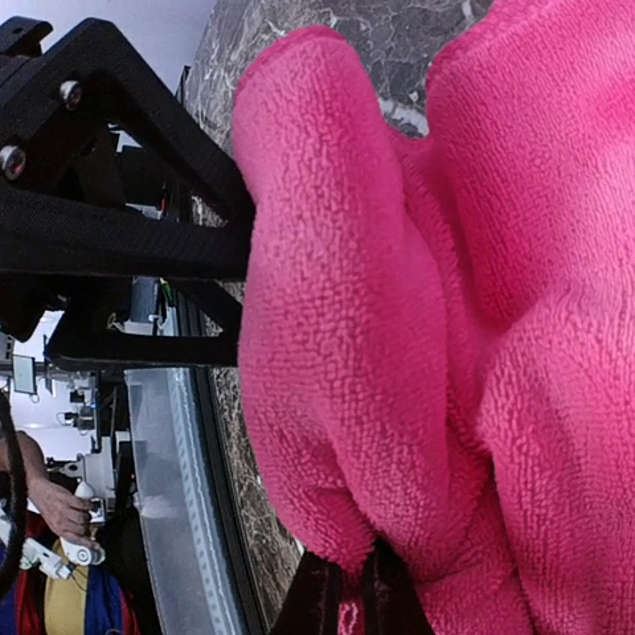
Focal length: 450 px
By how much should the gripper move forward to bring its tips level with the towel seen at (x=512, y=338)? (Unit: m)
~0.006m.
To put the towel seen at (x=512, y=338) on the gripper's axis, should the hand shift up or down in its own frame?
Up.
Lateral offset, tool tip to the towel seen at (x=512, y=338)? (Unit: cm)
2.9cm to the right.
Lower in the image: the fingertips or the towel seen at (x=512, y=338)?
The fingertips.
